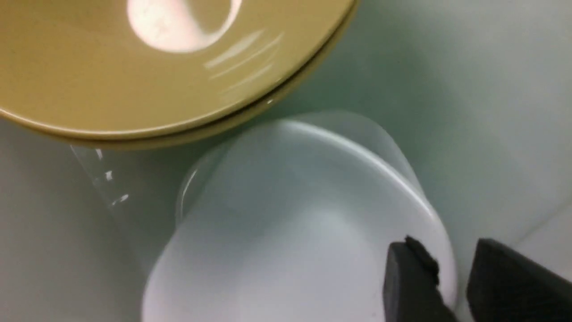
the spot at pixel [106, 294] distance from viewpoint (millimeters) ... 239
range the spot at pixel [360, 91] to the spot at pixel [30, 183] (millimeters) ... 217
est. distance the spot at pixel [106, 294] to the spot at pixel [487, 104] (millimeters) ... 260
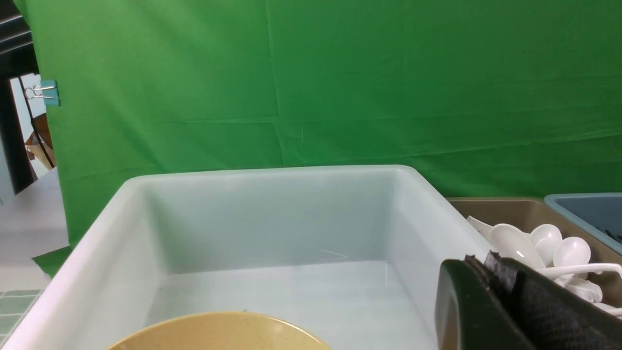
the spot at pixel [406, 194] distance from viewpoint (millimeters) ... 592
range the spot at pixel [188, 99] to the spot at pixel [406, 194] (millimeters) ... 323
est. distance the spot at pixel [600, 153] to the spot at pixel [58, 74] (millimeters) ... 779
